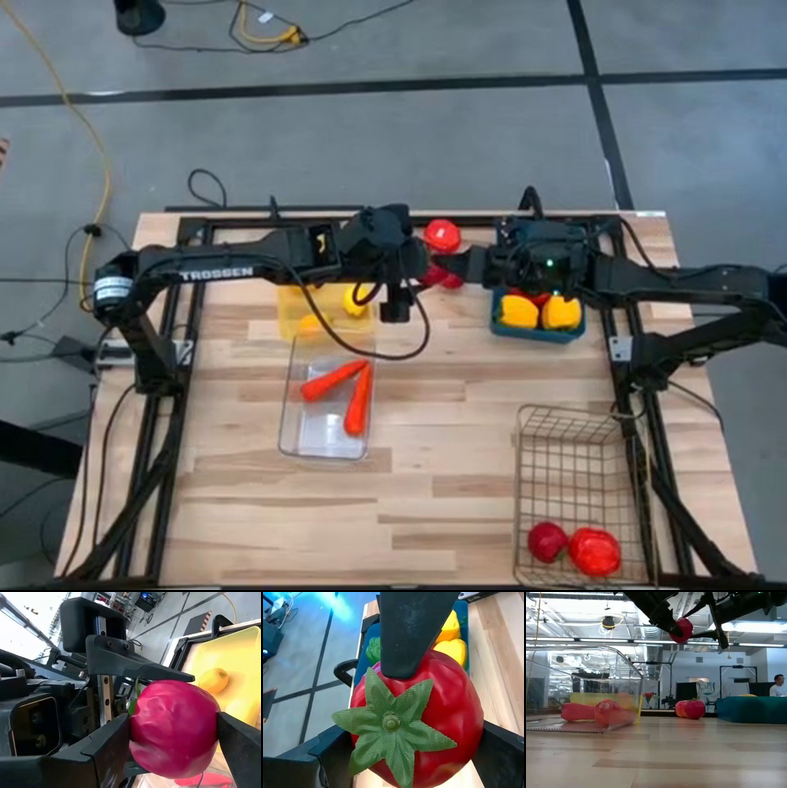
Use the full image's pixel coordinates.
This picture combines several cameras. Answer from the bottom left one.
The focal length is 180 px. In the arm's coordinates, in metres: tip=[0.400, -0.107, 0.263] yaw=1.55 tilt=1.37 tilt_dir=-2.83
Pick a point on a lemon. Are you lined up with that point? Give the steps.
Lemon: pixel (213, 679)
Where the gripper would land if lowered straight down: (173, 720)
Offset right in the picture ≈ -0.087 m (measured in the arm's xy plane; from this camera angle, the point appears right of the landing spot)
Offset up in the picture ≈ 0.262 m
Picture right, in the arm's axes = (cos(yaw), sin(yaw)) = (cos(1.55), sin(1.55)) = (0.021, 1.000)
Picture up, in the arm's axes = (-sin(yaw), cos(yaw)) = (-1.000, 0.021)
Move = offset right · picture right + offset up · picture up = -0.087 · (0.021, 1.000) + 0.262 · (-1.000, 0.021) = (-0.264, -0.081) m
Target = tip + move = (0.400, -0.107) + (-0.264, -0.081) = (0.136, -0.188) m
Distance to move = √((-0.264)² + (-0.081)²) = 0.276 m
Lined up (within 0.02 m)? 0.276 ≥ 0.02, so no
